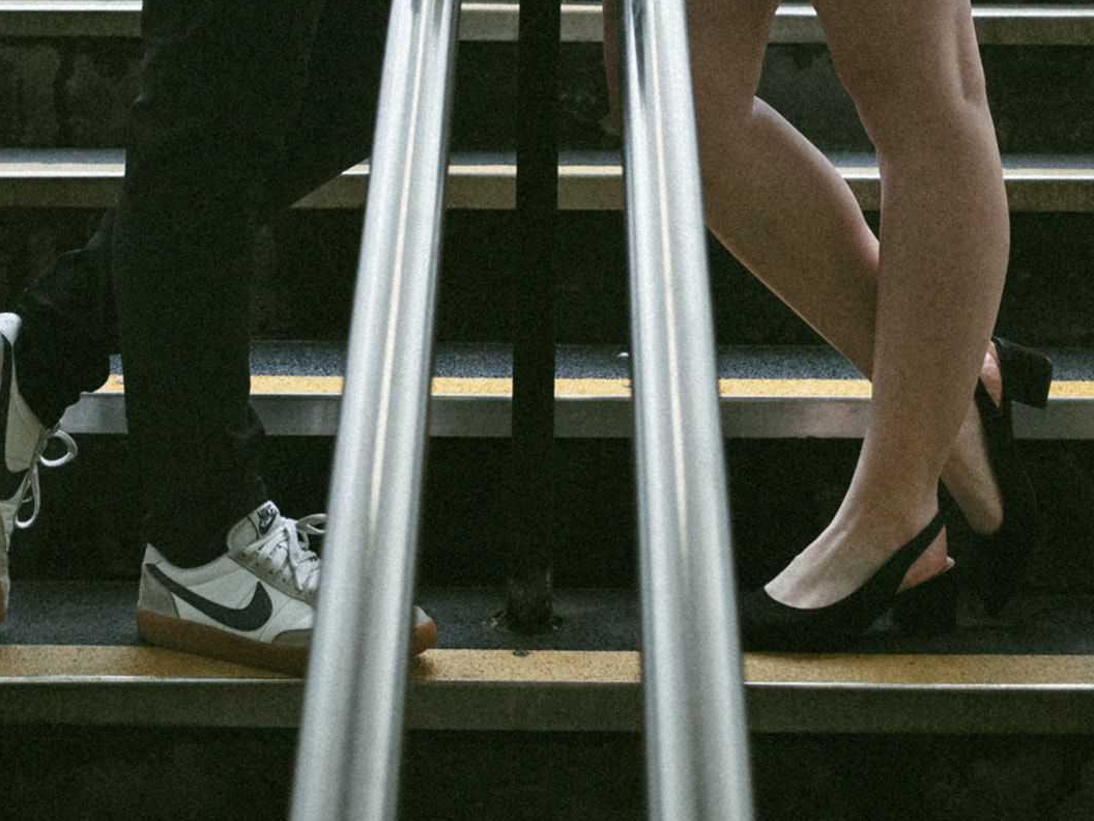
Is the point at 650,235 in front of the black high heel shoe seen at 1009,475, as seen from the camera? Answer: Yes.
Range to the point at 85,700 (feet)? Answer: Its depth is about 4.8 ft.
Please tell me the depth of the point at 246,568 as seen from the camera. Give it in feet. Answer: Depth: 5.0 ft.
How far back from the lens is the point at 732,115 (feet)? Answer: About 5.2 ft.
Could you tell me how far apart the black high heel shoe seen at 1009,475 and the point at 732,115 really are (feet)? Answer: Estimated: 1.4 ft.
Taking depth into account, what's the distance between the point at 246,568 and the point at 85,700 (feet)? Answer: Looks like 0.6 ft.
